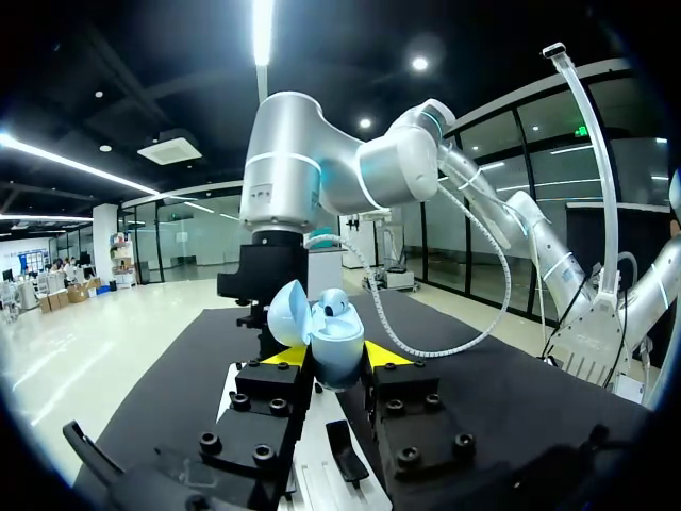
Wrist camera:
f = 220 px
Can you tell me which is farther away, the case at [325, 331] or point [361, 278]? point [361, 278]
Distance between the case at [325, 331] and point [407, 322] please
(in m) 0.45
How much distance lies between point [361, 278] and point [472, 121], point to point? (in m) 3.16
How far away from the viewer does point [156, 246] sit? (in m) 4.19
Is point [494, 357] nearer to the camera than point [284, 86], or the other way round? point [494, 357]
